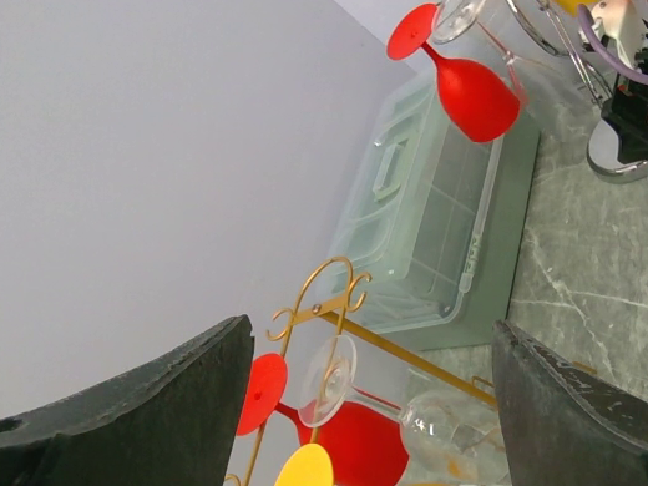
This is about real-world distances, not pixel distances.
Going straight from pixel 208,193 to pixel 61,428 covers 72 centimetres.
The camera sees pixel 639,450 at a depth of 6 centimetres.
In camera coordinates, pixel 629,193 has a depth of 66 centimetres.
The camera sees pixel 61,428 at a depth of 8 centimetres.
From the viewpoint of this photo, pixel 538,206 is 79 centimetres away.
